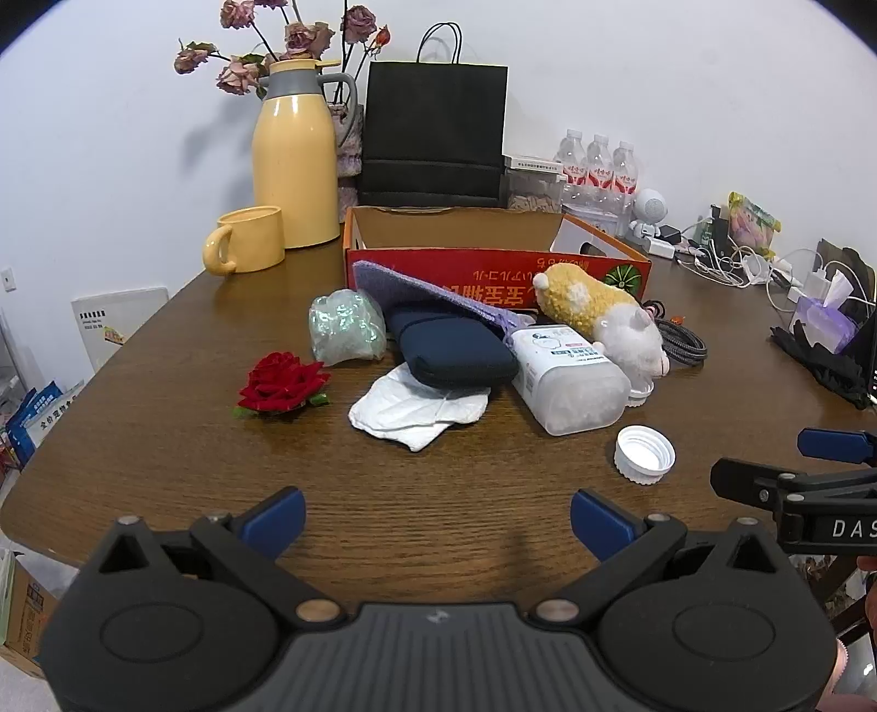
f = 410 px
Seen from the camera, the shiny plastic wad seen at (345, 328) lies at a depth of 11.5 in.
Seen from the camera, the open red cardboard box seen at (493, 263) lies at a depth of 14.4 in.
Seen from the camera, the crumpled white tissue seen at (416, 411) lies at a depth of 10.2 in.
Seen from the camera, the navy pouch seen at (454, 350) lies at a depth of 10.4 in.
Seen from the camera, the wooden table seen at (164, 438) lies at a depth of 9.5 in.
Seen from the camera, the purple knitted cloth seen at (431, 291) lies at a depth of 11.6 in.
